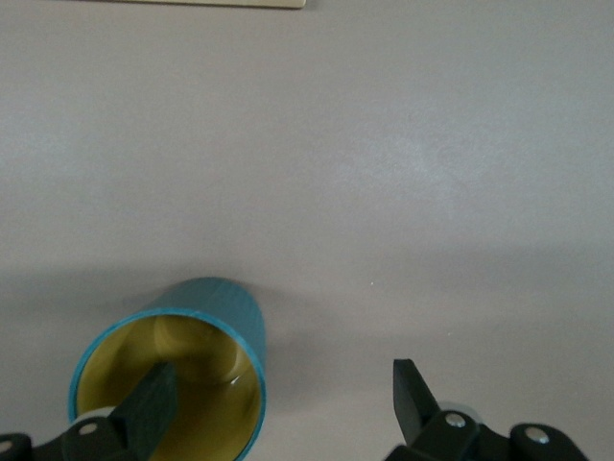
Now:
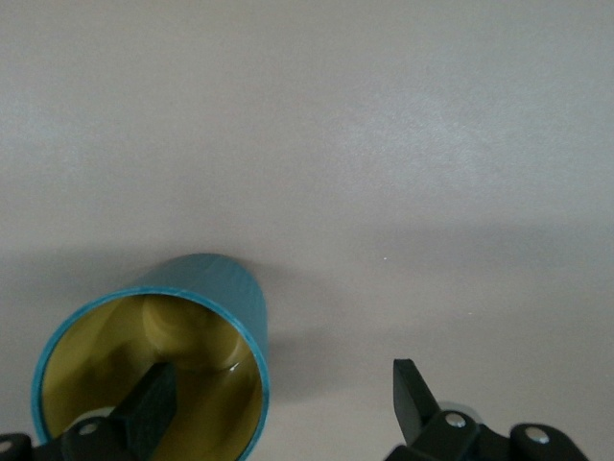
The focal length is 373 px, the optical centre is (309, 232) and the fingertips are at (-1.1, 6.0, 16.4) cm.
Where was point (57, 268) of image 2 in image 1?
[79, 288]
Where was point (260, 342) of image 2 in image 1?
[260, 356]
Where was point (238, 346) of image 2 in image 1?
[239, 360]
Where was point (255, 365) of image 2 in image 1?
[254, 376]
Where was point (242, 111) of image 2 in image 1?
[246, 153]
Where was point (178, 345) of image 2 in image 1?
[186, 360]
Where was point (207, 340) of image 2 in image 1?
[212, 355]
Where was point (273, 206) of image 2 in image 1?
[273, 235]
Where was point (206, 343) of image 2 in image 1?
[211, 358]
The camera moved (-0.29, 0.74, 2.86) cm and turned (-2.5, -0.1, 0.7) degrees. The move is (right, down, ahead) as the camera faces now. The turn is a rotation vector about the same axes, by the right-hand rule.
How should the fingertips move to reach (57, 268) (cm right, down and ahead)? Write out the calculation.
Same point in image 1: (79, 288)
Lens distortion: small
Without the rotation = (79, 288) rotated by (2.5, 0.1, -0.7) degrees = (82, 274)
Parallax in x = 82 - 57 = 25 px
Pixels from centre = 82 - 309 = -227 px
Depth = (focal length × move right - pixels from centre × move ahead) / parallax = (373 × (-0.29) - (-227) × 2.86) / 25 = (-108.17 - (-649.22)) / 25 = 541.05 / 25 = 21.6 cm
Right of the camera ≈ -14.8 cm
Down from the camera ≈ 2.1 cm
Offset = (right, down, depth) - fingertips = (-14.8, 2.1, 21.6) - (-1.1, 6.0, 16.4) = (-13.7, -3.9, 5.2) cm
Between the fingers? no
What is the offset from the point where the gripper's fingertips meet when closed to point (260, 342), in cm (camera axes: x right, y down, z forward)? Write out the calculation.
Same point in image 1: (260, 356)
Lens distortion: small
Without the rotation = (260, 356) rotated by (2.5, 0.1, -0.7) degrees = (263, 339)
Parallax in x = 263 - 260 = 3 px, too small to triangulate
Depth by eye ≈ 15.3 cm
Right of the camera = (x - centre x) × depth / focal length = (260 - 309) × 15.3 / 373 = -2.0 cm
Down from the camera = (y - centre y) × depth / focal length = (342 - 232) × 15.3 / 373 = 4.5 cm
Offset = (right, down, depth) - fingertips = (-2.0, 4.5, 15.3) - (-1.1, 6.0, 16.4) = (-0.9, -1.5, -1.1) cm
Between the fingers? maybe
